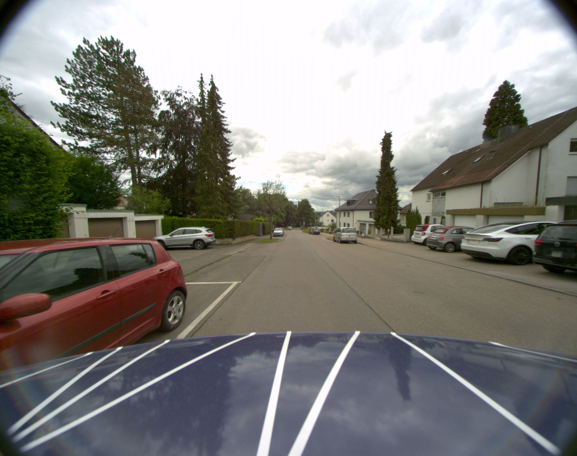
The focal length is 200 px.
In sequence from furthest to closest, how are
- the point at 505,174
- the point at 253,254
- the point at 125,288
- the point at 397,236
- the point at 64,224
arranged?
the point at 397,236 > the point at 505,174 > the point at 253,254 > the point at 64,224 > the point at 125,288

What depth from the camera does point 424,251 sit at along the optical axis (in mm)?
13008

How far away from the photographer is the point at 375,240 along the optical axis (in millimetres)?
22185

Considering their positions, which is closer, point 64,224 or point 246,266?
point 64,224

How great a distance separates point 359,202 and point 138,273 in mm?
48595

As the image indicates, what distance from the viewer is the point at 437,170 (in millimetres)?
27627

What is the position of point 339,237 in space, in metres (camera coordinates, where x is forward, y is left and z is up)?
(19.88, -4.87, -0.69)

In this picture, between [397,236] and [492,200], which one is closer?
[492,200]

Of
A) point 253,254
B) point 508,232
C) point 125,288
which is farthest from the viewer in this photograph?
point 253,254

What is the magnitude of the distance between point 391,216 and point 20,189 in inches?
1057

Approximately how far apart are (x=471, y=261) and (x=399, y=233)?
59.8 feet

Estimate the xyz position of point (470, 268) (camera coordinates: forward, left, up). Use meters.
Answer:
(7.93, -7.09, -1.48)

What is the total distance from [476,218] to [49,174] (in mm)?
20610

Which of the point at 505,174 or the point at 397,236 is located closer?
the point at 505,174

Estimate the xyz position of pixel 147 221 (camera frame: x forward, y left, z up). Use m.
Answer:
(14.81, 10.37, 0.63)

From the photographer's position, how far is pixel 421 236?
14.9 meters

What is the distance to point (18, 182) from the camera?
12.2 feet

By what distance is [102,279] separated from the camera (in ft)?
7.56

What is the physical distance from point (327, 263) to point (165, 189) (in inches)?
920

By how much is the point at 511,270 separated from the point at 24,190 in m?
13.8

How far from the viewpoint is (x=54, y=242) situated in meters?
4.26

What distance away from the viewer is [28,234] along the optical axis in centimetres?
398

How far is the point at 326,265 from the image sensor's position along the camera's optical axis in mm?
8577
